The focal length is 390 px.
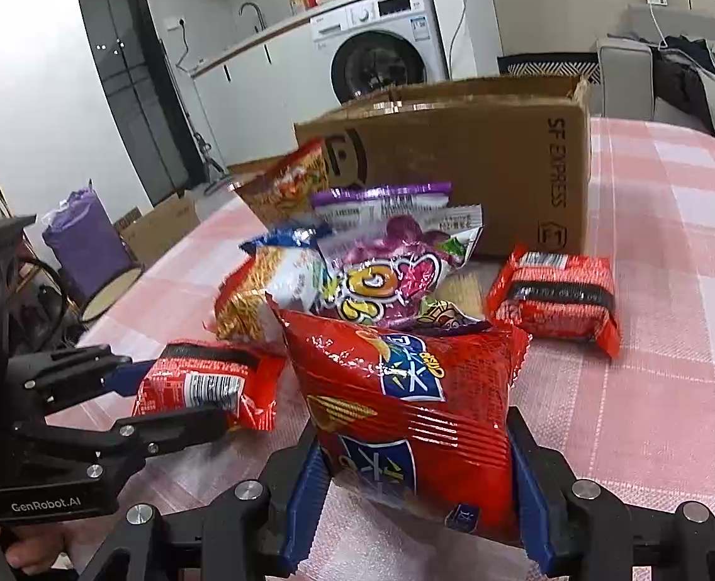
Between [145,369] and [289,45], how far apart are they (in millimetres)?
2375

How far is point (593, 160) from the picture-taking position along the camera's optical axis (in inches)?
12.79

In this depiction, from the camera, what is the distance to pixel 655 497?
9.4 cm

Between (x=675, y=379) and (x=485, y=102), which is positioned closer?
(x=675, y=379)

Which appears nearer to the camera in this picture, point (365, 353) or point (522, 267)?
point (365, 353)

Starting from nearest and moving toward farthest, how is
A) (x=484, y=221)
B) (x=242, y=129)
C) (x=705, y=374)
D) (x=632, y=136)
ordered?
(x=705, y=374) → (x=484, y=221) → (x=632, y=136) → (x=242, y=129)

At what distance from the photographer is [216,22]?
2.609 metres

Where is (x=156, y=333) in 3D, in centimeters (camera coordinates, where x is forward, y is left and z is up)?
(29.4, 17.1, -3.2)

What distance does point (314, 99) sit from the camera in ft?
7.053

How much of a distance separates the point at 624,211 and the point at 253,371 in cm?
27.6

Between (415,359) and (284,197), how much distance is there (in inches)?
6.88

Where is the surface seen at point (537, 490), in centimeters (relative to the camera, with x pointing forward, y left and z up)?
(6.8, -3.7, -4.3)

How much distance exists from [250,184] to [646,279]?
0.252 meters

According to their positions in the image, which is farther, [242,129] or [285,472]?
[242,129]

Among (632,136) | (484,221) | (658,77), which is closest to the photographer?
(484,221)

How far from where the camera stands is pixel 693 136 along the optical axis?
0.340 metres

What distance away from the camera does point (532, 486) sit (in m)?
0.070

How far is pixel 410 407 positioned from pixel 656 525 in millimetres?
64

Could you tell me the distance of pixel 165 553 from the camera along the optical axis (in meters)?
0.059

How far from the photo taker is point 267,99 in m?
2.349

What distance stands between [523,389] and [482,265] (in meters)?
0.095

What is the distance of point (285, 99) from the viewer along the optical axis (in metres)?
2.263

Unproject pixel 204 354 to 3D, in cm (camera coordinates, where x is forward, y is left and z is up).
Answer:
(17.0, 7.2, -2.9)
